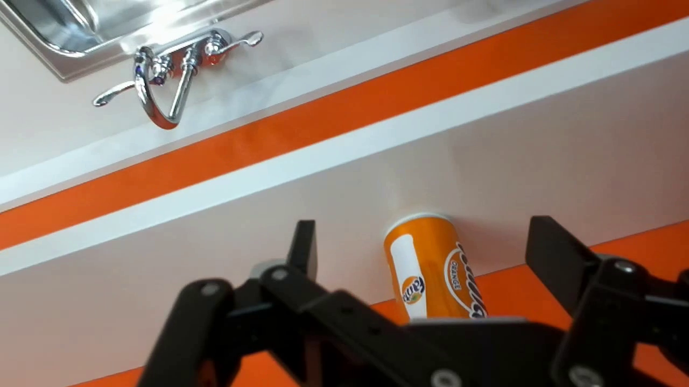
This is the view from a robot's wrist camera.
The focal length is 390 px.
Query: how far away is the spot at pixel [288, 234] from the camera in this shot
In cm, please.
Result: about 28.5 centimetres
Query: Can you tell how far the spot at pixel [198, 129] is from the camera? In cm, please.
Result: about 69.5 centimetres
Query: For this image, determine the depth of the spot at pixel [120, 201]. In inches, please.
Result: about 25.9 inches
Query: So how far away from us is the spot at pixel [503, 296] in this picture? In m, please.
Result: about 0.363 metres
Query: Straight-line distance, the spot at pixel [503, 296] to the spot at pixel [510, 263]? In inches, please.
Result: about 1.2 inches
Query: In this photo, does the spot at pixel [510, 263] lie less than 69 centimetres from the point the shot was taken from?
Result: yes
